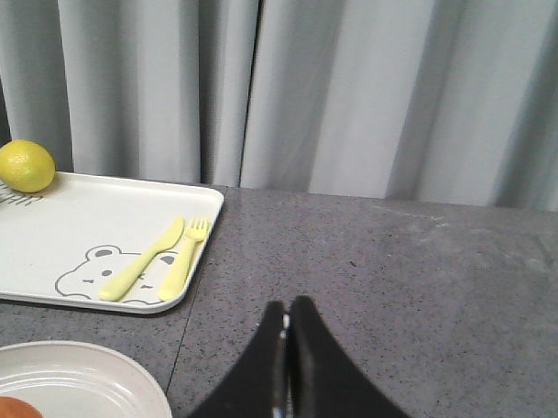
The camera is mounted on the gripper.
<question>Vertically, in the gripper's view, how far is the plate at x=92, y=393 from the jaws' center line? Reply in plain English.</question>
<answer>6.7 inches down in the tool frame.</answer>
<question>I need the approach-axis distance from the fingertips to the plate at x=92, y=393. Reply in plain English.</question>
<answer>6.4 inches ahead.</answer>
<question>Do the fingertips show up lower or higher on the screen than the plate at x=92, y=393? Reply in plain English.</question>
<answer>The fingertips are higher in the photo.</answer>
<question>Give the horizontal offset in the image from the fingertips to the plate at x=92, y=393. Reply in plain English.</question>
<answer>Roughly 5.7 inches to the left for the plate at x=92, y=393.</answer>
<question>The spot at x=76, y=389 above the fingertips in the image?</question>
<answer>No.</answer>
